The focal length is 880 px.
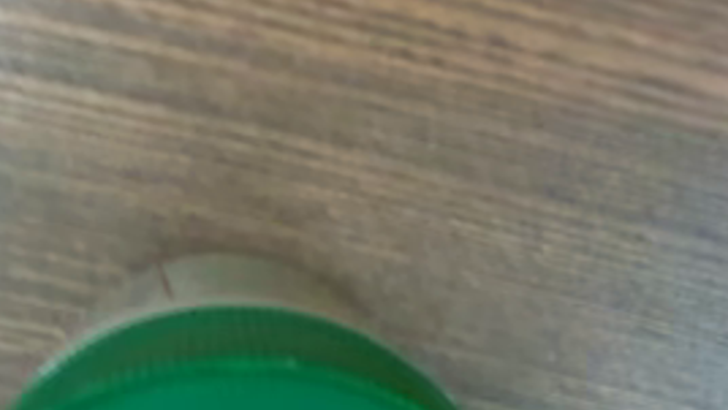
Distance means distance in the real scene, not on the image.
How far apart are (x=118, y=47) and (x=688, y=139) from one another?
10.5 cm

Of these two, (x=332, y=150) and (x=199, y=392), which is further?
(x=332, y=150)

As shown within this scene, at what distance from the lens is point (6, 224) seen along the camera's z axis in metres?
0.154

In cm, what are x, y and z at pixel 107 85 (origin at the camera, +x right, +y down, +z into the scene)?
(-4.7, -2.2, 15.6)

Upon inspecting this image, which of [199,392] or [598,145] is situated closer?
[199,392]

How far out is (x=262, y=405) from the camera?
0.264ft

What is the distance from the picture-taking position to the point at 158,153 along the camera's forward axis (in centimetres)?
15.8

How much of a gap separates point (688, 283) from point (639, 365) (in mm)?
17

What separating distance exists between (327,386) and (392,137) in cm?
8.9

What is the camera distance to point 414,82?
0.543ft

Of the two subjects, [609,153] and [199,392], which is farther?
[609,153]

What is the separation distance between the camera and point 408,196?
0.548ft

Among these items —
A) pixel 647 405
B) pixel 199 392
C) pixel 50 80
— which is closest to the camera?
pixel 199 392

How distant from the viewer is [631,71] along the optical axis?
0.172 m

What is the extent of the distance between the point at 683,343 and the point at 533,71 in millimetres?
58

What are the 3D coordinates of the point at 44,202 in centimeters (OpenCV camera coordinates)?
(-5.9, -0.1, 15.5)

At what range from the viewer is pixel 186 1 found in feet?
0.517

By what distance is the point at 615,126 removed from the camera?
0.173 m

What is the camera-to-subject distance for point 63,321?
157 mm

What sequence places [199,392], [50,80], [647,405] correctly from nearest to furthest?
[199,392] → [50,80] → [647,405]

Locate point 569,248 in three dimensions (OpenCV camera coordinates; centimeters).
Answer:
(3.7, 0.8, 17.3)

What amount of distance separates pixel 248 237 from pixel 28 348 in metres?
0.047
